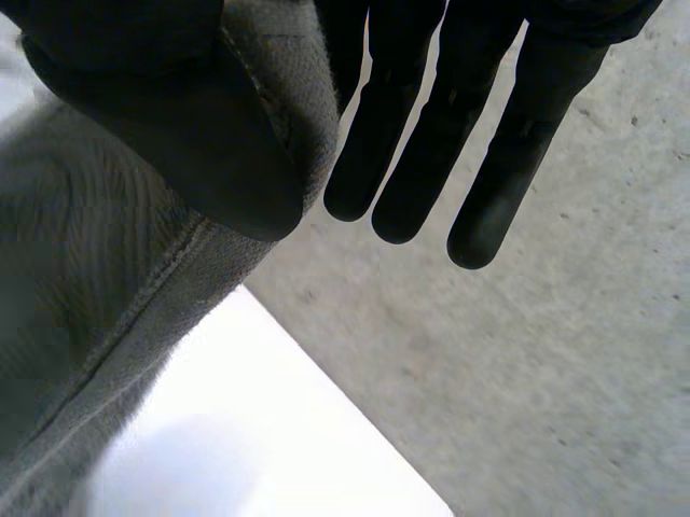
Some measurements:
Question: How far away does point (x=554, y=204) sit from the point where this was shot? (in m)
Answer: 0.610 metres

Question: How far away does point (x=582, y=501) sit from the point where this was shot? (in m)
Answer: 0.632 metres

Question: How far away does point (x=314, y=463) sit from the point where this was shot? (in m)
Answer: 0.532 metres

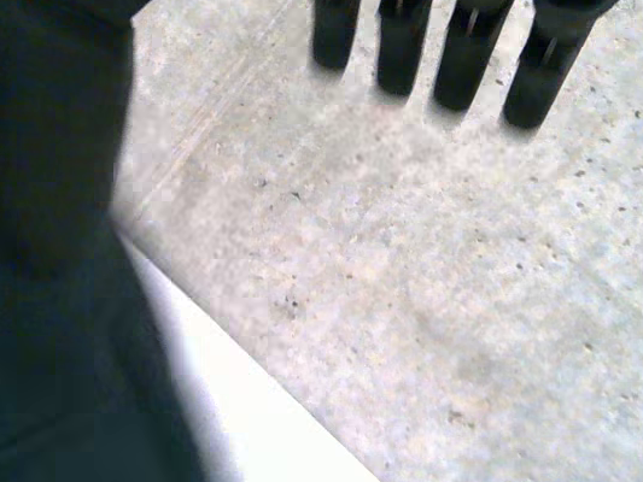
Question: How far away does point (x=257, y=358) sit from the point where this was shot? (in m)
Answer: 0.526 metres

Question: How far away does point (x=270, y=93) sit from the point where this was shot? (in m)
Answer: 0.524 metres

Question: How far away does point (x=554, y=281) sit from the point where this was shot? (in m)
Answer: 0.466 metres

